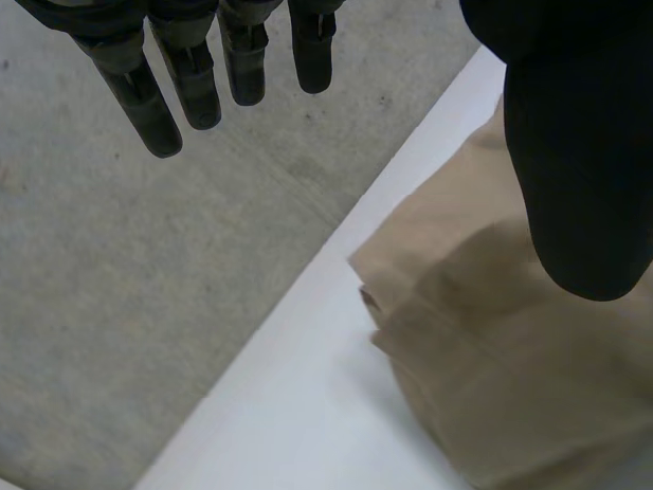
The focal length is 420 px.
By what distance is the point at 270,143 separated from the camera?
647 mm

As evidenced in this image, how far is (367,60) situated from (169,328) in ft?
1.739

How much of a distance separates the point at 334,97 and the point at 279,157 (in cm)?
13.5

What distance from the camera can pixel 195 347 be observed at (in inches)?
24.60

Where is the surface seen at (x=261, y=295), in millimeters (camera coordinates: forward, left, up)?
(652, 101, -80)

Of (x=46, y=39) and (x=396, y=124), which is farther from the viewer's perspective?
(x=396, y=124)

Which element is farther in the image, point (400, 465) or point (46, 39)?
point (46, 39)

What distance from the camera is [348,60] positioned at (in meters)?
0.679

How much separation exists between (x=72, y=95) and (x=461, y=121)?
0.527 meters

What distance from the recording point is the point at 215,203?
626 mm

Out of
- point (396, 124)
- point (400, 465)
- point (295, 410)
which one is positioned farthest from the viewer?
point (396, 124)

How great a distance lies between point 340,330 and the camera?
415mm

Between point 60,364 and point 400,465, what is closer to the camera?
point 400,465

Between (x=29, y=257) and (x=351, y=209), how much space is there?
470mm

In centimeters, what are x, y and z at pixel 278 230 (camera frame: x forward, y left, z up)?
(65.6, 7.5, 2.3)

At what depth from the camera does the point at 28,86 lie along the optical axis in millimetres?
546

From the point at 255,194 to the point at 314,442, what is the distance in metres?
0.413

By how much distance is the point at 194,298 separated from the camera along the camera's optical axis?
622mm

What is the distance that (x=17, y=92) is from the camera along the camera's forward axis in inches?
21.37

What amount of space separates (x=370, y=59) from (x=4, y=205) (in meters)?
0.579

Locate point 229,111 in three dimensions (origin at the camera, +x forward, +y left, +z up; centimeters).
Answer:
(62.5, 14.6, 20.1)

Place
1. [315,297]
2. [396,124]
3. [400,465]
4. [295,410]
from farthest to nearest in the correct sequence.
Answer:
[396,124] > [315,297] > [295,410] > [400,465]

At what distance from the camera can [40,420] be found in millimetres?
566
